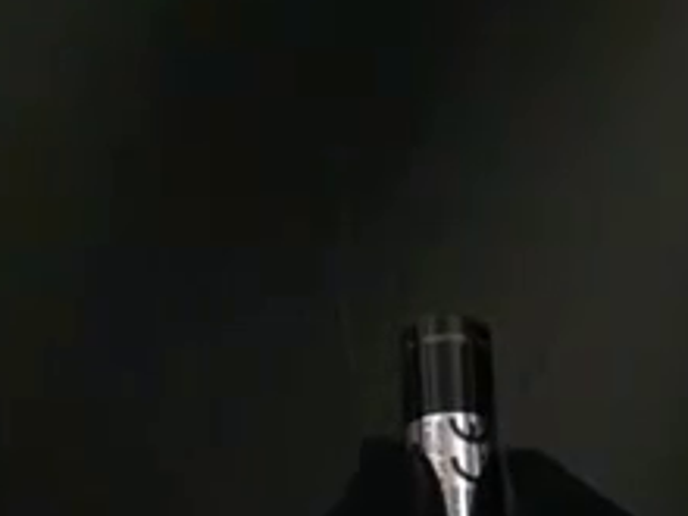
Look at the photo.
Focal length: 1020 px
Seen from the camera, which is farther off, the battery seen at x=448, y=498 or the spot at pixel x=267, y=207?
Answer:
The spot at pixel x=267, y=207 is further.
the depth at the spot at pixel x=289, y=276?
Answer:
16.6 centimeters, roughly.
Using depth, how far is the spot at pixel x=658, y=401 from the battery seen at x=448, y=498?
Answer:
About 7.3 centimeters.
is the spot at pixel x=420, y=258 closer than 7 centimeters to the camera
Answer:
no
